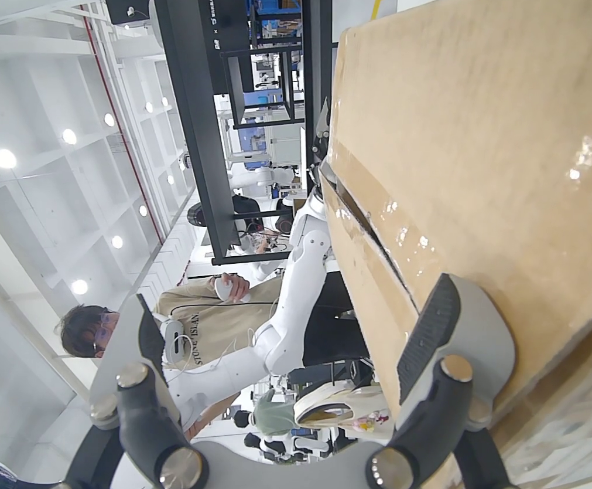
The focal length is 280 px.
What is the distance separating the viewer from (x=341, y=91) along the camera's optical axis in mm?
274

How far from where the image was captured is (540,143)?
0.219 feet

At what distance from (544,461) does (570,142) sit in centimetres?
13.1

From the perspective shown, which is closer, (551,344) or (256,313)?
(551,344)

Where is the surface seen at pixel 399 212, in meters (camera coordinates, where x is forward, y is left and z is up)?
(0.153, -0.054, 0.015)

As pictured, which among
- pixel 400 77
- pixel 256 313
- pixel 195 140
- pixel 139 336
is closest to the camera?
pixel 139 336

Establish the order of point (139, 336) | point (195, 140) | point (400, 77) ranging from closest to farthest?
1. point (139, 336)
2. point (400, 77)
3. point (195, 140)

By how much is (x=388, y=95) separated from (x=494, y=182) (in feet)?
0.35

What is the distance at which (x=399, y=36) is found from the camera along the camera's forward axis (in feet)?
0.48

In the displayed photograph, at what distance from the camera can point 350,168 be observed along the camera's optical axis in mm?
242

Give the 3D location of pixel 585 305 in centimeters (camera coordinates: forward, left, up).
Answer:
(5.5, -6.1, -1.3)

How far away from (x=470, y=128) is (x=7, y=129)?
5292mm

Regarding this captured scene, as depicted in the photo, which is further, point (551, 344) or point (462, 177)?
point (462, 177)

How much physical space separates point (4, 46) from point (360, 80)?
17.979 feet

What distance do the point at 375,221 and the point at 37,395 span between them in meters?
4.92

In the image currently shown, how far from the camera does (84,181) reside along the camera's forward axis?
4611 mm

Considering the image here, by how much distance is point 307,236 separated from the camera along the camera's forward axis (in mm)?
539

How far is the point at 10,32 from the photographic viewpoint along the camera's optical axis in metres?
3.45

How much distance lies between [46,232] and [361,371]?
4.66 metres

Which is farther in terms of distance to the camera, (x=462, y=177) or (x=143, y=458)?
(x=462, y=177)

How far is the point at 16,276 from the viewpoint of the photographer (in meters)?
2.96

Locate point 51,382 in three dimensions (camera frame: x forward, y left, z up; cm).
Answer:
(348.8, 325.2, -183.4)

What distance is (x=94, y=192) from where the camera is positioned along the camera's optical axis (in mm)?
4844
